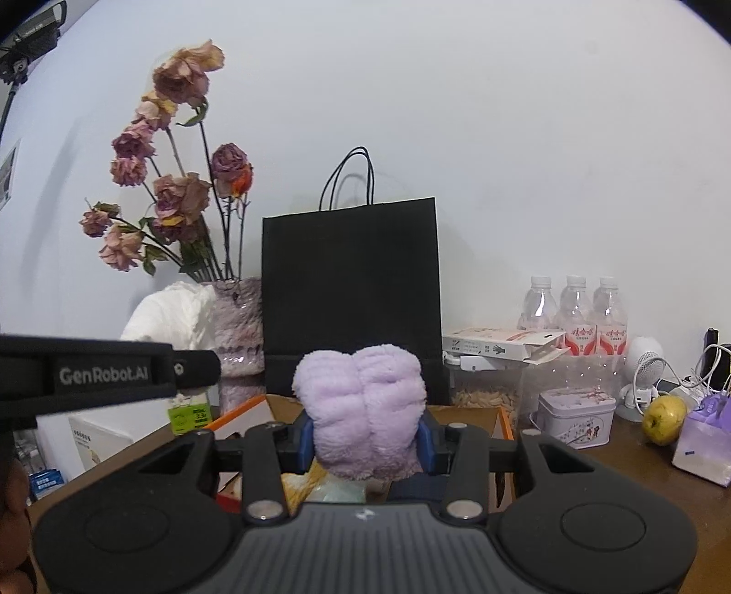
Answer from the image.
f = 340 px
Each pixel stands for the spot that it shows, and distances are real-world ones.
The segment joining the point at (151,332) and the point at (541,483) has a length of 168 millimeters.
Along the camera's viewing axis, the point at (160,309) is 158 millimeters out.
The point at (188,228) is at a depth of 398 millimeters.
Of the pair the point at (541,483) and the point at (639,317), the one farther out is the point at (639,317).
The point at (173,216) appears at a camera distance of 376 millimeters.
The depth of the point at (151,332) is 143 millimeters.
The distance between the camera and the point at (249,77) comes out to 526 millimeters.
